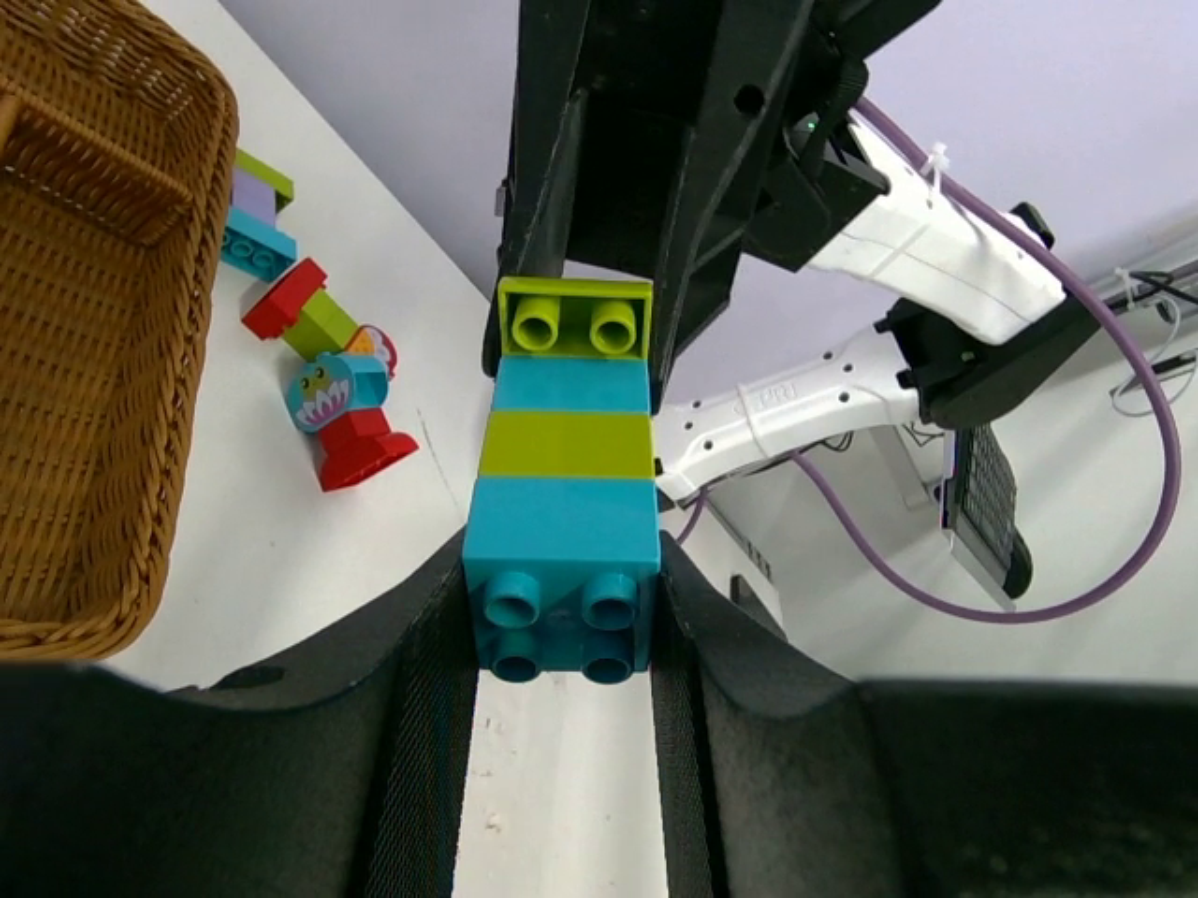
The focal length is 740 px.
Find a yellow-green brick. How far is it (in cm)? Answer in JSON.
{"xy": [530, 444], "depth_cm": 13.2}
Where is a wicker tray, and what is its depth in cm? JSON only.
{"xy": [118, 120], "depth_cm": 45.1}
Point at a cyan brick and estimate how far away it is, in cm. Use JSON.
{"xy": [568, 541], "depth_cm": 11.6}
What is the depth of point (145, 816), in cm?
4.1
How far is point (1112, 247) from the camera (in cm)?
74.5
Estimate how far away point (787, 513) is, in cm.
113.0
